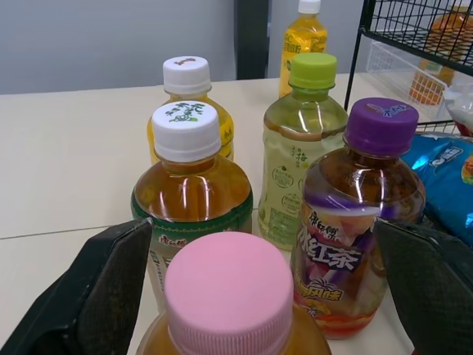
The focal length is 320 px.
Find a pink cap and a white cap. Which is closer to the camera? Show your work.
Pink cap: at (228, 284), depth ≈ 7.5 cm
White cap: at (186, 134), depth ≈ 14.4 cm
Compare the depths: 7.5 < 14.4
Answer: pink cap
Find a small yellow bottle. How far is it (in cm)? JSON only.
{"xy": [306, 34], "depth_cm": 44.9}
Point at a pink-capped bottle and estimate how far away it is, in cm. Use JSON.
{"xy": [231, 334], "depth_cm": 6.7}
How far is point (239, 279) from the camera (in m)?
0.076
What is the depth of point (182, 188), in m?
0.163
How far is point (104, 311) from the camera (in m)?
0.067
